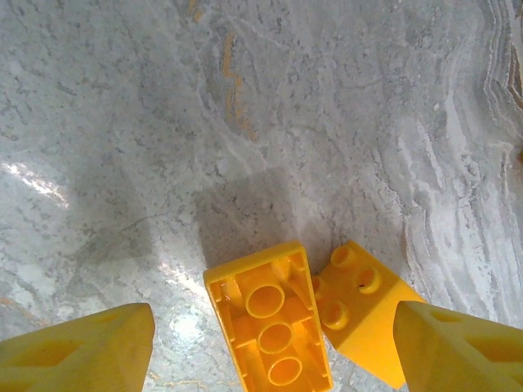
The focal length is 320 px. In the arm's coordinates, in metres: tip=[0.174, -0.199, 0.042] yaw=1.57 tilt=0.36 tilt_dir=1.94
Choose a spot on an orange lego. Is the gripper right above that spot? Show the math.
Orange lego: pixel (260, 291)
Spot straight below the gripper: (259, 296)
Gap right in the picture ≈ 0.001 m
Gap up in the picture ≈ 0.000 m
Picture right, in the arm's axes = (cos(yaw), sin(yaw)) = (cos(1.57), sin(1.57)) = (0.001, 1.000)
Picture up, in the arm's axes = (-sin(yaw), cos(yaw)) = (-1.000, 0.001)
Move = gap right · picture right + gap up · picture up = 0.001 · (0.001, 1.000) + 0.000 · (-1.000, 0.001) = (0.000, 0.001) m
Goal = tip + move = (0.174, -0.199) + (0.000, 0.001) = (0.174, -0.198) m
Length of the move = √(0.000² + 0.001²) = 0.001 m
Lined up (within 0.02 m)? 0.001 < 0.02, so yes
